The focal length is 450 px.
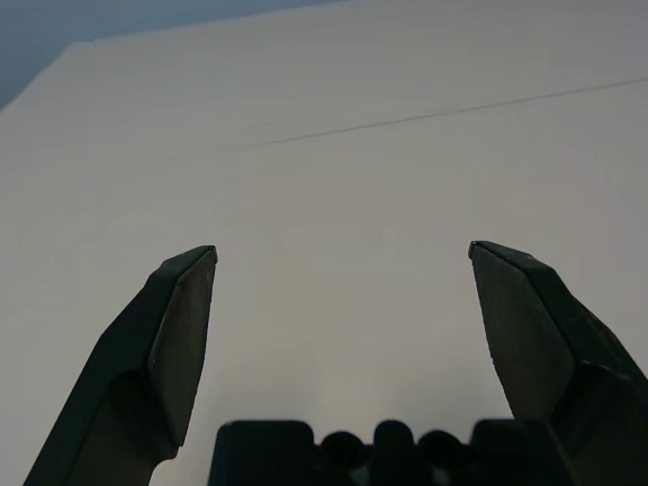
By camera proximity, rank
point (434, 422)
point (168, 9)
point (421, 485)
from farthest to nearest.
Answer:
point (168, 9)
point (434, 422)
point (421, 485)

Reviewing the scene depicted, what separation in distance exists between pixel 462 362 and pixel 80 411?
0.592 feet

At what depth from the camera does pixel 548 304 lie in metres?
0.10

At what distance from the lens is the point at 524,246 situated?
0.27 m

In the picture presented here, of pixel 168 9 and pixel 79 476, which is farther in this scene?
pixel 168 9

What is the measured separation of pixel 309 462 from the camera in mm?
63

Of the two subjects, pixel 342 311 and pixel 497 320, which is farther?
pixel 342 311

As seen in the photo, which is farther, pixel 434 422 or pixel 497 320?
pixel 434 422

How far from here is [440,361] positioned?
8.37 inches

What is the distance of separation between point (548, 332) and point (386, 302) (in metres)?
0.15

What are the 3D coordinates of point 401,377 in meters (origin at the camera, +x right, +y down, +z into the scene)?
(0.036, 0.062, 0.207)

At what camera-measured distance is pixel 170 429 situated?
0.09 meters

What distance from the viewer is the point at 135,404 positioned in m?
0.08

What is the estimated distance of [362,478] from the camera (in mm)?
60

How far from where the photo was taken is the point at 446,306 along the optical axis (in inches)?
9.37

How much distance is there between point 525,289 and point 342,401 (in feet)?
0.39

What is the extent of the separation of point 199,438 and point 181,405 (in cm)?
11.8

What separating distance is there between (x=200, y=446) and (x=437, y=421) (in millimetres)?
102

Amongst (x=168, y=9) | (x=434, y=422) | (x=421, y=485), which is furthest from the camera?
(x=168, y=9)

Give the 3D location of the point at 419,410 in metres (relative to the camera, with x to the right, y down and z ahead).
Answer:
(0.041, 0.073, 0.194)

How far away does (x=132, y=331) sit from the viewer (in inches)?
3.19

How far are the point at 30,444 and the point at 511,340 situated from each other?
0.21 meters

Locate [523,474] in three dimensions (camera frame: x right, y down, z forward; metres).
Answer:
(0.027, 0.031, 0.059)
